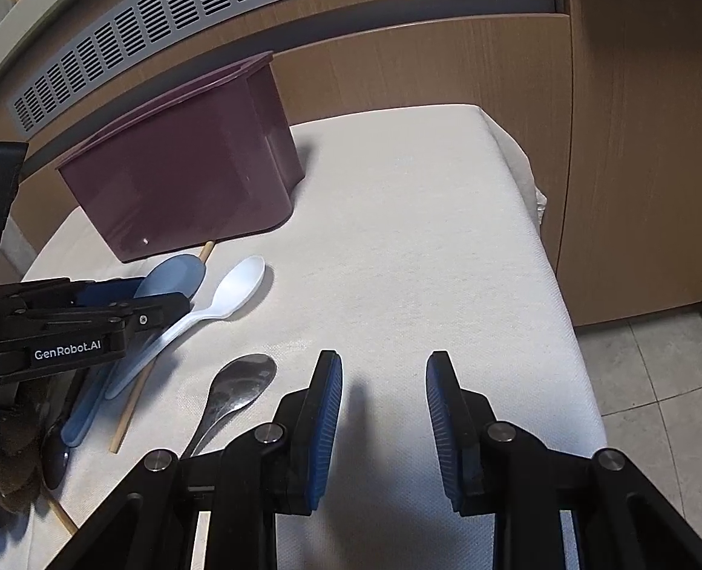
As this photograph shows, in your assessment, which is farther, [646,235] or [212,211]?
[646,235]

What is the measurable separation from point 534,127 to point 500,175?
0.527ft

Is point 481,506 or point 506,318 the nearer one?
point 481,506

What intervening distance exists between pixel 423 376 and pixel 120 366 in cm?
17.9

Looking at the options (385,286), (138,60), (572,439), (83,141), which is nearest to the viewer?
(572,439)

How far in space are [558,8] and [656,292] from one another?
496 millimetres

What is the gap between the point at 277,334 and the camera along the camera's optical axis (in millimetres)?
185

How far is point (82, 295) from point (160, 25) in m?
0.29

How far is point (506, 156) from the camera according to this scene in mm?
321

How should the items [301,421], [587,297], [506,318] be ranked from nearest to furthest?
[301,421], [506,318], [587,297]

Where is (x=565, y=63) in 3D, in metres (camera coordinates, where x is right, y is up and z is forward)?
(0.205, 0.214, 0.270)

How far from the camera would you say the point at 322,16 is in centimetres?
28.2

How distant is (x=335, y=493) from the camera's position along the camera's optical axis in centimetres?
12.4

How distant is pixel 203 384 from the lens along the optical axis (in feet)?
0.57

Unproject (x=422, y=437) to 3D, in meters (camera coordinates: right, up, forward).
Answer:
(0.026, -0.058, 0.131)

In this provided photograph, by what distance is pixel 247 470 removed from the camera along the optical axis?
0.07m

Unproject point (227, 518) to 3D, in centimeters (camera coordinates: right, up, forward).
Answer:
(-2.4, -4.3, 5.7)

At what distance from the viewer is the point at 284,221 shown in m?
0.25

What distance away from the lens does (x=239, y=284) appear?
0.696ft

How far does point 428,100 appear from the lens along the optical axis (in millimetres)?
328

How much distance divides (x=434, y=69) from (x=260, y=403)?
12.51 inches

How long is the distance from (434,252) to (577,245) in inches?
13.86
